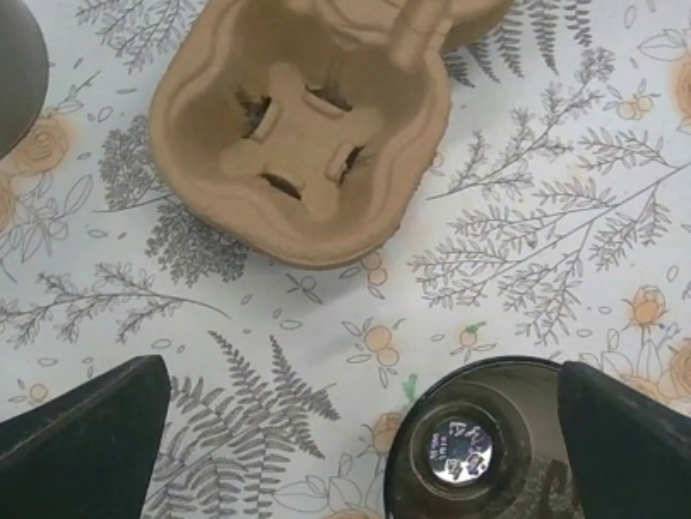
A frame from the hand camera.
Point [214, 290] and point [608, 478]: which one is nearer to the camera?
point [608, 478]
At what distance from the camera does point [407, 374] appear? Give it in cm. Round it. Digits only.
31
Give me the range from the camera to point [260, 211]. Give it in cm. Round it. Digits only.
26
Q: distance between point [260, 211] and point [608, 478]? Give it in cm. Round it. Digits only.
17
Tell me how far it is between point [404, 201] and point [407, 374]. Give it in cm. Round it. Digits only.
9
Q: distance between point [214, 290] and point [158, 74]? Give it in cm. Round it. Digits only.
11
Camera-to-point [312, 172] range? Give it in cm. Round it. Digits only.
30
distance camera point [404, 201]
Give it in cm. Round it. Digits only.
26
